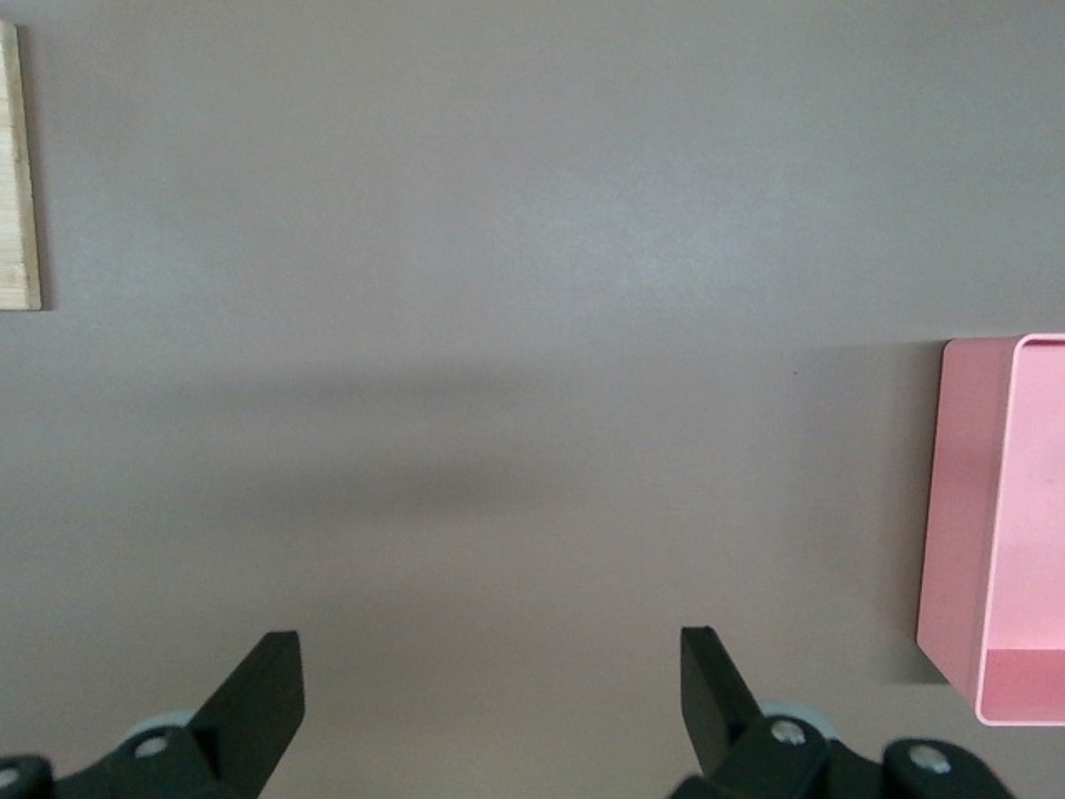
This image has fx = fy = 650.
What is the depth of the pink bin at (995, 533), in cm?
54.7
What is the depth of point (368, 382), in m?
0.59
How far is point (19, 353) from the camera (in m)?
0.58
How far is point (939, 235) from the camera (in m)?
0.56
